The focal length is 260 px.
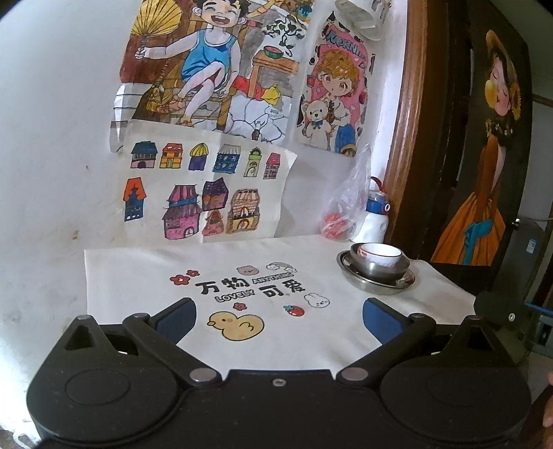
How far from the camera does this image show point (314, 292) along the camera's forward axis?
44.5 centimetres

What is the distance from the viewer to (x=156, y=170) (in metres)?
0.433

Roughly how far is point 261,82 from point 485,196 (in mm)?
1128

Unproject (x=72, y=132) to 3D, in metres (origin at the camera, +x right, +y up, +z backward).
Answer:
(-0.347, 0.179, -0.305)

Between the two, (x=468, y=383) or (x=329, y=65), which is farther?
(x=329, y=65)

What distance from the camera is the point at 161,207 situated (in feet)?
1.526

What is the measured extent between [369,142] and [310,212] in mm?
327

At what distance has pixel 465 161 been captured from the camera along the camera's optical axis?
0.840m

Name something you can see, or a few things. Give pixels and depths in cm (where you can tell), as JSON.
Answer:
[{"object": "steel plate", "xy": [377, 286], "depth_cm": 45.5}, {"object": "white cloth", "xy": [145, 276], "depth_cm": 37.4}, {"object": "small white bowl", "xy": [379, 254]}]

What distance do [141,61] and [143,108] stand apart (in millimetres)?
90

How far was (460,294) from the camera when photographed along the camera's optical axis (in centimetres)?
51.4

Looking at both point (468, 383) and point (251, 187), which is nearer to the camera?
point (468, 383)

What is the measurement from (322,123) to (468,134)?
2.331ft

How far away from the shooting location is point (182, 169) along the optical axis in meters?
0.463

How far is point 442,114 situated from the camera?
28.74 inches

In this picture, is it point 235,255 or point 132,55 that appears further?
point 235,255

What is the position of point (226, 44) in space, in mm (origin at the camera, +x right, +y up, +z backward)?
(-102, 383, -399)

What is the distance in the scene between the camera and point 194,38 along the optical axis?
356 millimetres
